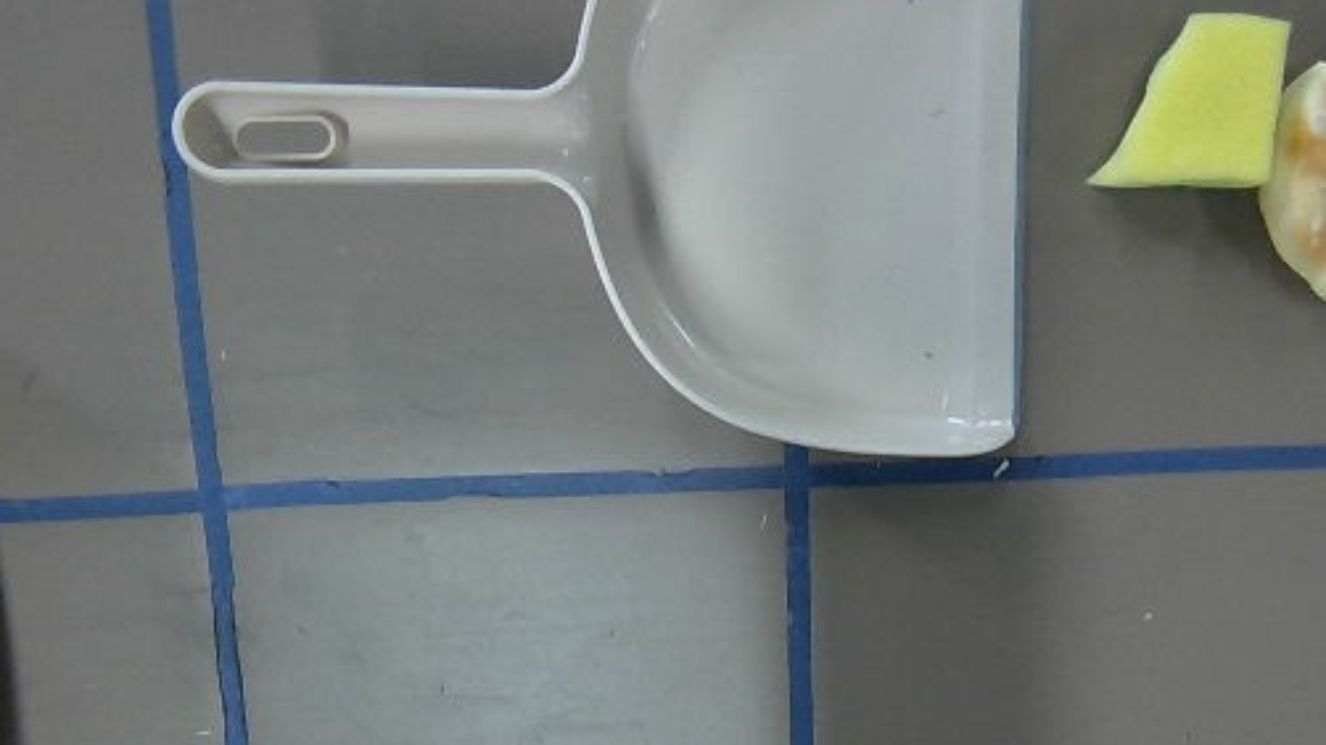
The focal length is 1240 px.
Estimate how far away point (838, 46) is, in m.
0.464
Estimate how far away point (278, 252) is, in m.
0.481
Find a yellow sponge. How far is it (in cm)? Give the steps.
Position in the image: (1203, 128)
Edges: (1178, 183), (1202, 13)
Size in the image = √((1202 − 1178)² + (183 − 13)²) = 172 px
Actual size ≈ 5.9 cm
Depth = focal length × actual size ÷ size in the image = 1240 × 5.9 ÷ 172 = 42.5 cm
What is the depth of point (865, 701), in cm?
51.4
